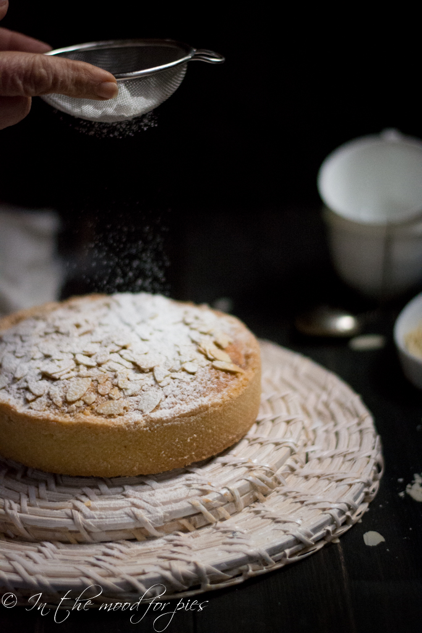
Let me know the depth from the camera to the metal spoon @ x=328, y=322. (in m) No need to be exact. 0.62 m
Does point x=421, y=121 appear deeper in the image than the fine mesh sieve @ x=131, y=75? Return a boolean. true
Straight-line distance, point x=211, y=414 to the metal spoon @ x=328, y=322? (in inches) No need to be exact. 8 in
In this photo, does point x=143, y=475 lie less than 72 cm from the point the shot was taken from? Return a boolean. true
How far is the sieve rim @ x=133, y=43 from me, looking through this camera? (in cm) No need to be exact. 50 cm
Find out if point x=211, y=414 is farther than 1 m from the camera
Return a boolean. false
